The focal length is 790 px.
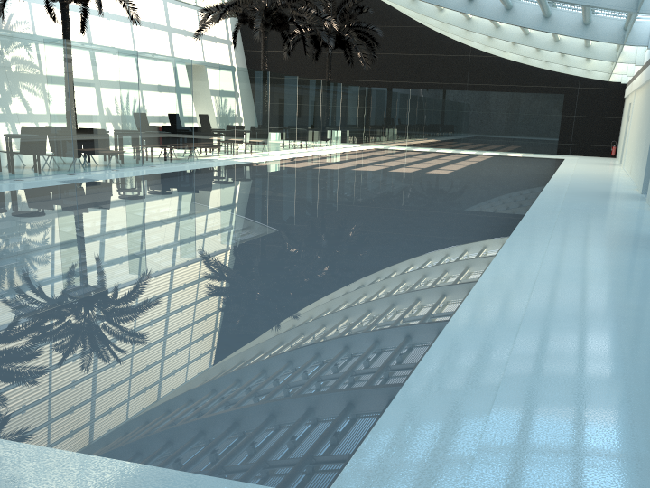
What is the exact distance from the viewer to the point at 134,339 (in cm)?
542

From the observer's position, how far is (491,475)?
3341 millimetres

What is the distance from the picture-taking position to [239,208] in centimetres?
1311

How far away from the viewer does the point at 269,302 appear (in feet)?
21.9

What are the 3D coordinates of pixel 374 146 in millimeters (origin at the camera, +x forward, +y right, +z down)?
(39418, 2373, -4540)

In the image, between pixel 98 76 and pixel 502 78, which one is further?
pixel 502 78

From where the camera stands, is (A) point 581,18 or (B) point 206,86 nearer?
(A) point 581,18

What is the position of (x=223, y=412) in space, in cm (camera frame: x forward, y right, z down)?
(411, -54, 88)

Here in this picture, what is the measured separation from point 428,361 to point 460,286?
262 cm

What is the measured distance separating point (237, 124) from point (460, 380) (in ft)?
71.7

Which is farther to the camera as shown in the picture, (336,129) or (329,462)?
(336,129)

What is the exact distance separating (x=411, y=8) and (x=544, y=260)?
2007cm

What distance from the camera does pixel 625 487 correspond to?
3.27 metres

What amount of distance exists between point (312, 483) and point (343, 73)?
129 feet

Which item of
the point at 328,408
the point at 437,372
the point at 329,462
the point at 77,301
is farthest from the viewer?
the point at 77,301

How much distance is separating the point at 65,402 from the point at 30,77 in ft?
44.2

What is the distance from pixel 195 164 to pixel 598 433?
1914 centimetres

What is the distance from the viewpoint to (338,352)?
5282mm

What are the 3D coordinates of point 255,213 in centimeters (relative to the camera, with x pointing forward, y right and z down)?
(1250, -108, -45)

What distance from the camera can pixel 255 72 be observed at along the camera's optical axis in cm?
2690

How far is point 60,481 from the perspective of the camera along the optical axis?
3211mm

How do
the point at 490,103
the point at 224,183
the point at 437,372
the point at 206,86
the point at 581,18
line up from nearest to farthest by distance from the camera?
the point at 437,372, the point at 224,183, the point at 581,18, the point at 206,86, the point at 490,103

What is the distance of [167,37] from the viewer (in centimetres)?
3533
